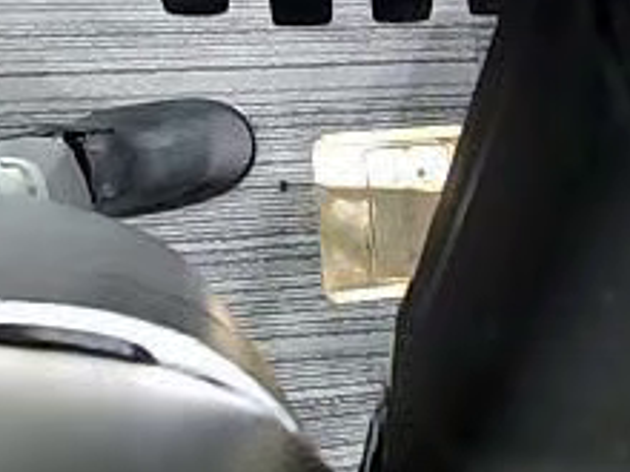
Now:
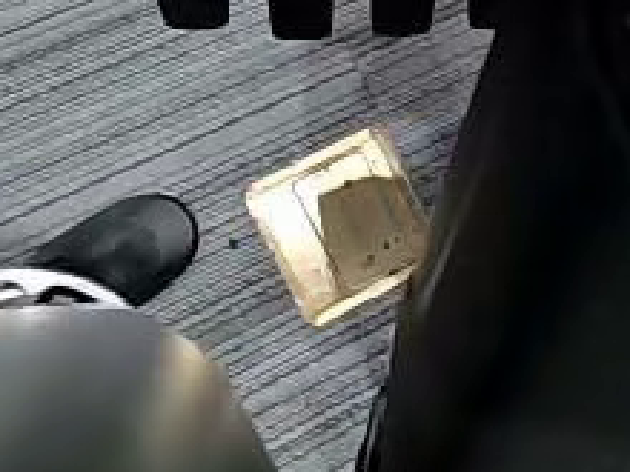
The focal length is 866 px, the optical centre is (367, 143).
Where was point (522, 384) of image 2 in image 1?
on the gripper
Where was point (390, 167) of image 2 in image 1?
hidden
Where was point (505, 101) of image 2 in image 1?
on the gripper
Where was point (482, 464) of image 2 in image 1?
on the gripper
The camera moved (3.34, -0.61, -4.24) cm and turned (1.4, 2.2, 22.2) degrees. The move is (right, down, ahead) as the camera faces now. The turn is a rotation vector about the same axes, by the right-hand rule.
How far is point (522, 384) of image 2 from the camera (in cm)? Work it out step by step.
Same point in image 1: it moves with the camera, so can't triangulate
Depth ≈ 6.4 cm
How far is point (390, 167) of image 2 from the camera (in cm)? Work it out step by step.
Same point in image 1: hidden, so can't triangulate
Depth ≈ 62.5 cm
